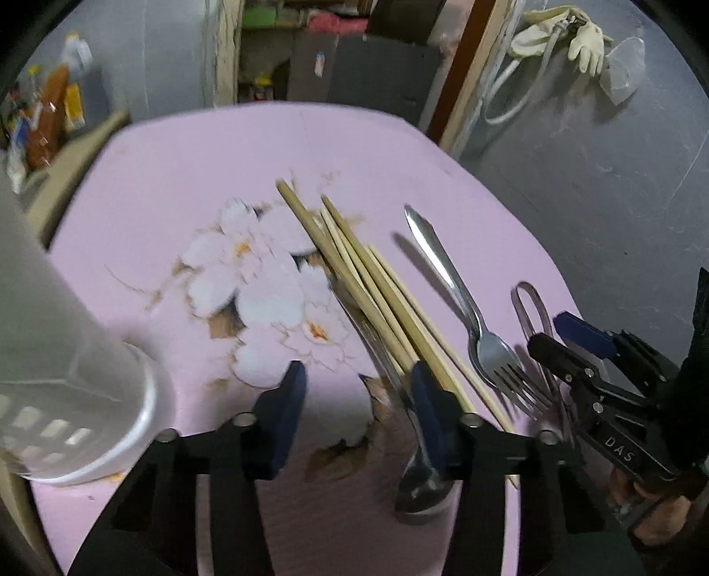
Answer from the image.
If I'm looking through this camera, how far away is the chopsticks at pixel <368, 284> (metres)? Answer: 0.151
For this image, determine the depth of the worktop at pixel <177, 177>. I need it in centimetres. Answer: 18.0
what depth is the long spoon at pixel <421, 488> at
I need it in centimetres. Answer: 9.1
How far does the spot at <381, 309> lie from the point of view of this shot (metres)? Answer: 0.144
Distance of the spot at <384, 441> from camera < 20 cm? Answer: Yes
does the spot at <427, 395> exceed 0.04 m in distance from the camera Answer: Yes
